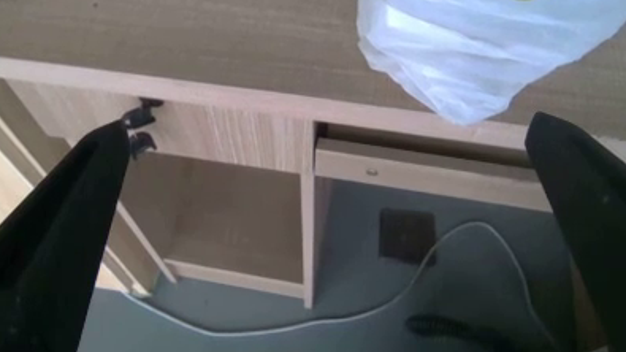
The actual distance between the spot at column 59, row 100 and the spot at column 396, row 18 is close to 0.275 m.
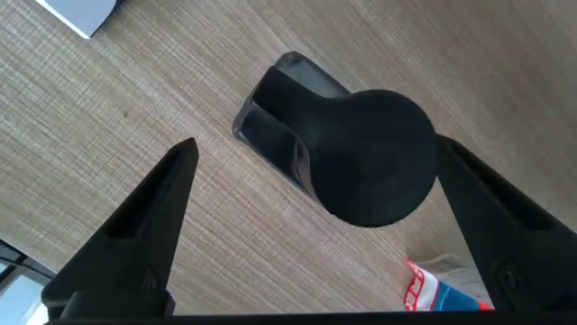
The actual distance between the spot at column 481, row 184 and the spot at column 517, row 236 is close to 0.019 m.
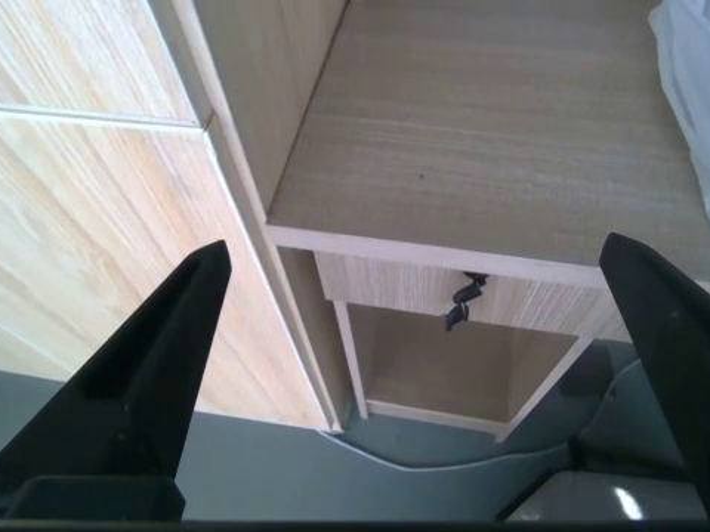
The actual distance between the spot at column 182, row 186 and the spot at column 8, row 64 is close to 0.098 m.
